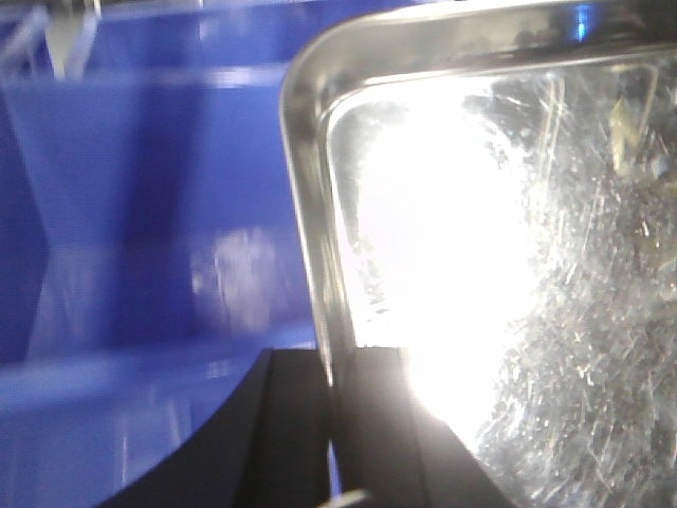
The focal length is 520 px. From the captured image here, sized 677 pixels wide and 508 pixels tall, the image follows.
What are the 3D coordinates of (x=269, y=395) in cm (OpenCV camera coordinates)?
(-1.0, 3.1, 10.0)

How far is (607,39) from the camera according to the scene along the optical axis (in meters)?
0.175

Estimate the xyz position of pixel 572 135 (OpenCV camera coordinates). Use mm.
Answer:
(78, -30, 165)

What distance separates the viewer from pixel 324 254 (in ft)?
0.502

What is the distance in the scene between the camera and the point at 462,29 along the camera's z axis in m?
0.161

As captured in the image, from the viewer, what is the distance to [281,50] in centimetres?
77.9

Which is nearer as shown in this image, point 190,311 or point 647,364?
point 647,364

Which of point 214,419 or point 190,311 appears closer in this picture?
point 214,419

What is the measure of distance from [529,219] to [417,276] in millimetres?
39

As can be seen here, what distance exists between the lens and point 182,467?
74 millimetres

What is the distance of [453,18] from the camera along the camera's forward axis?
15.8 centimetres

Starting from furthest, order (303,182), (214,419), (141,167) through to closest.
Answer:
(141,167)
(303,182)
(214,419)

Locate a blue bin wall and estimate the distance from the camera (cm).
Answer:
[139, 212], 47.3 cm

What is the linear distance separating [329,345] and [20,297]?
454 mm

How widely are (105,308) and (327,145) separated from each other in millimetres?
417

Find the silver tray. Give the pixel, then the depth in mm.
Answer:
[306,212], 152 mm

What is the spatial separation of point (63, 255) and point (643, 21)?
1.611ft

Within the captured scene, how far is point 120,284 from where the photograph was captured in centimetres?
50.5

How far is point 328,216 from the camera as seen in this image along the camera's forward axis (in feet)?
0.530
